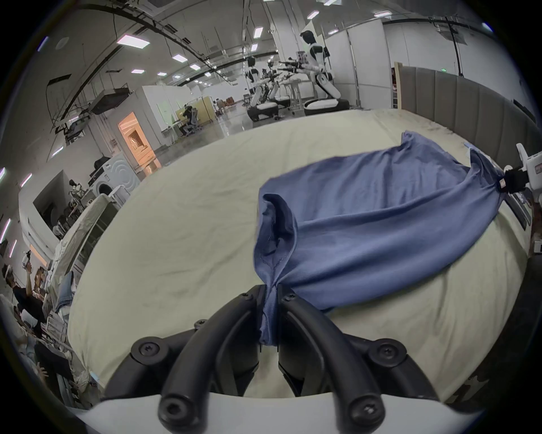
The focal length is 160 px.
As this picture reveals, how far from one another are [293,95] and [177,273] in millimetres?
4844

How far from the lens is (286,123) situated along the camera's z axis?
76.3cm

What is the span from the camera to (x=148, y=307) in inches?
7.86

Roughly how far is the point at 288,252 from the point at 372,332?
13.6 cm

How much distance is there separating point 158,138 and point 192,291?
7772mm

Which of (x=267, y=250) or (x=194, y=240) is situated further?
(x=194, y=240)

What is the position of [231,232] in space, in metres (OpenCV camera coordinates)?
(-0.072, 0.026, 0.283)

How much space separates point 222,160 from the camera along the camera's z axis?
0.576 m

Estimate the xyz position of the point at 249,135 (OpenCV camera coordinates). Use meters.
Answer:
(-0.114, -0.429, 0.759)

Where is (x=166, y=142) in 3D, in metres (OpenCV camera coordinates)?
(-4.515, -3.249, 5.476)

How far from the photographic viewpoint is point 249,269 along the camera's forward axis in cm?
21.9

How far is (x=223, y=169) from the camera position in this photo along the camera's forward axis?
50.6 centimetres

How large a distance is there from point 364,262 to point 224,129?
5.030 metres

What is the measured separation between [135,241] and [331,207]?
51.6 centimetres

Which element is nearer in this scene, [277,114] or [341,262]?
[341,262]

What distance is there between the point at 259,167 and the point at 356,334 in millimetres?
432

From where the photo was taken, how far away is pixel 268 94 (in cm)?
402.7

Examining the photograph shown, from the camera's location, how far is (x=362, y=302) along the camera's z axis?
0.137 metres

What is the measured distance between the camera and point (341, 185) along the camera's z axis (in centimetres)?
27.0

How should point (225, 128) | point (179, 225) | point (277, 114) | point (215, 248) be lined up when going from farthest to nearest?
point (225, 128) → point (277, 114) → point (179, 225) → point (215, 248)

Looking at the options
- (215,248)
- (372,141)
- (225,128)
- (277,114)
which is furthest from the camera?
(225,128)

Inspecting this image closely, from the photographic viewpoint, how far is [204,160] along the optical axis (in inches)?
25.78

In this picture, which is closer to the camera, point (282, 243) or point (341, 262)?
point (341, 262)
